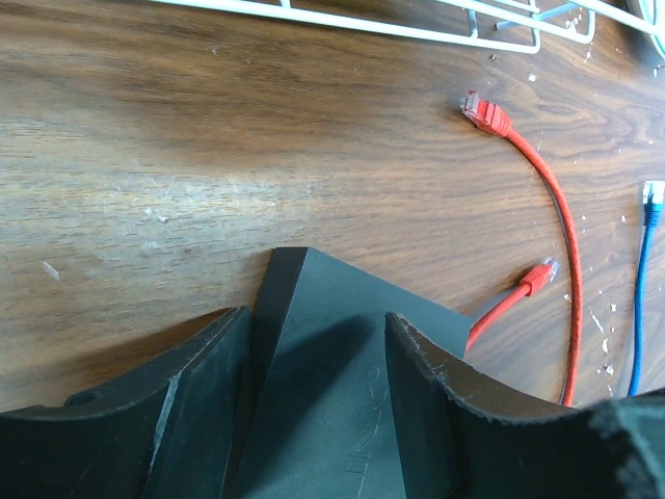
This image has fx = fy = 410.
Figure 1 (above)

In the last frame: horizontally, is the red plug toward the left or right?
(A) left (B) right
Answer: (B)
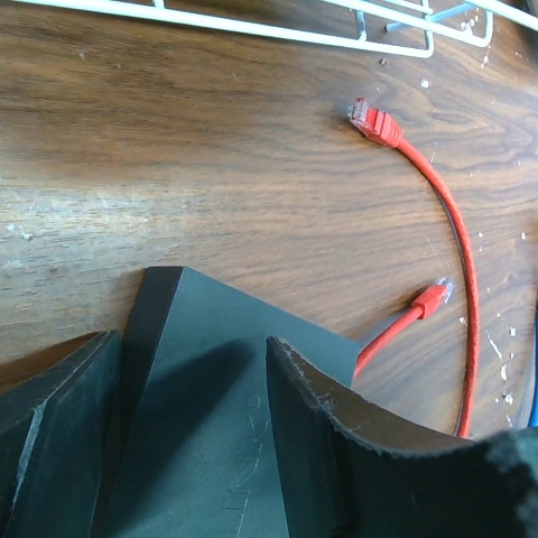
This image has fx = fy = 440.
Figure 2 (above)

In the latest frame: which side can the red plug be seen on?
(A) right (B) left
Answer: (A)
